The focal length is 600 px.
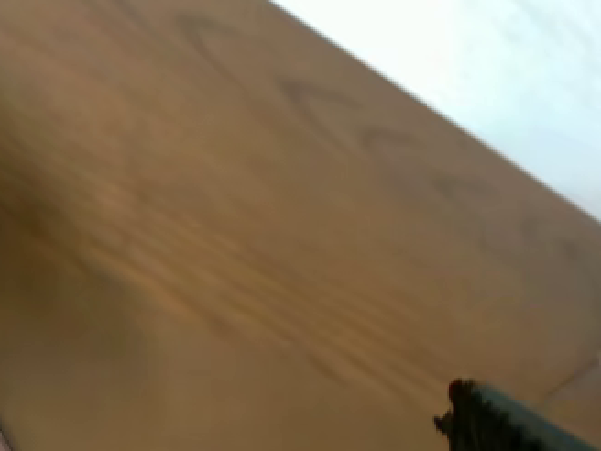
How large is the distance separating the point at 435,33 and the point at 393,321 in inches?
11.78

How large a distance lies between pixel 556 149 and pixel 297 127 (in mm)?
372

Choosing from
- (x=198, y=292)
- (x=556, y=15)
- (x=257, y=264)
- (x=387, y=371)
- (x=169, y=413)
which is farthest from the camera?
(x=556, y=15)

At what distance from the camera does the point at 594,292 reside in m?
0.760

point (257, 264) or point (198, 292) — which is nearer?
point (198, 292)

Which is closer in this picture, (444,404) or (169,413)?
(169,413)

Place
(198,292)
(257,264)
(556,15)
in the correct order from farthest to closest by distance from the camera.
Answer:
(556,15), (257,264), (198,292)

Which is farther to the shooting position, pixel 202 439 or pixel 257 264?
pixel 257 264

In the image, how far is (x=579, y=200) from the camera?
0.831 metres

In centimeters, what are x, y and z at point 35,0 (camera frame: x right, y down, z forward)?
(-18.8, -16.0, 39.3)

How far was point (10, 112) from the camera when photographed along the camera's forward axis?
34.5 cm

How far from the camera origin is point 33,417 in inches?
11.36

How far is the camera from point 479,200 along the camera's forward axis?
67.4 cm

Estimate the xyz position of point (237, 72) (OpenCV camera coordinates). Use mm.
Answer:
(-55, -131, 504)

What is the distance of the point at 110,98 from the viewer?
40.2 cm

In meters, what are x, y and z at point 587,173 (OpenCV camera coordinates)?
(0.341, -0.065, 0.786)

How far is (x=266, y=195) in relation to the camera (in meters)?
0.466

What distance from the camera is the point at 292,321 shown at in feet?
1.412

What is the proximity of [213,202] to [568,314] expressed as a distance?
452mm

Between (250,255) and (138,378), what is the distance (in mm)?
127

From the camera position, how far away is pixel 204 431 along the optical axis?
35.1 cm

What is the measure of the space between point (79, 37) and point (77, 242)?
16.2 cm

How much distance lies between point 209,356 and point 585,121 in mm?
536
